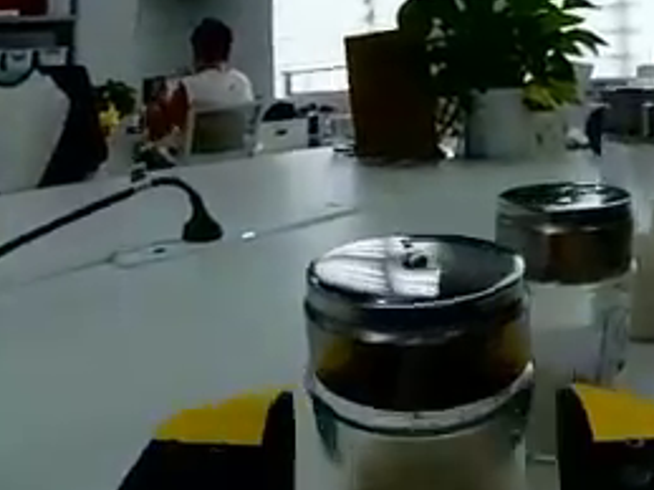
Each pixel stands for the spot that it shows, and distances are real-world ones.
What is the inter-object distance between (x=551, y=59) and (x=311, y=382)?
36.44 inches

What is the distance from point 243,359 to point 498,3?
0.865 metres

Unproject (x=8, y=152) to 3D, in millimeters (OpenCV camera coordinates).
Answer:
(-699, -163, 991)

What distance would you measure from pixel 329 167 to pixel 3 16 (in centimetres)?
441.1

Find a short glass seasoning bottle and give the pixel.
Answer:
[420, 433]

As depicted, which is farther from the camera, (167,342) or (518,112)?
(518,112)

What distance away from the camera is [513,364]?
0.090m

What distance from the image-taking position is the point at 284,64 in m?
4.199

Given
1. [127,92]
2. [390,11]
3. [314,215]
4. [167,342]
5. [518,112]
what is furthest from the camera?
[390,11]

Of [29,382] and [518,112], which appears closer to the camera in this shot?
[29,382]

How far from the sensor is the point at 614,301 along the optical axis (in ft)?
0.451

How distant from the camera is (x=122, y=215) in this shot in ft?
1.994

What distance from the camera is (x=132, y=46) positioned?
4645 millimetres

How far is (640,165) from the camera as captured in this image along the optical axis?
0.198m

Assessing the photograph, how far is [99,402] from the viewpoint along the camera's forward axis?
214 millimetres

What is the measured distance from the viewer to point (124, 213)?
24.81 inches

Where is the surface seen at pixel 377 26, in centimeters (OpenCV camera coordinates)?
(30.9, -145.0, 332.0)
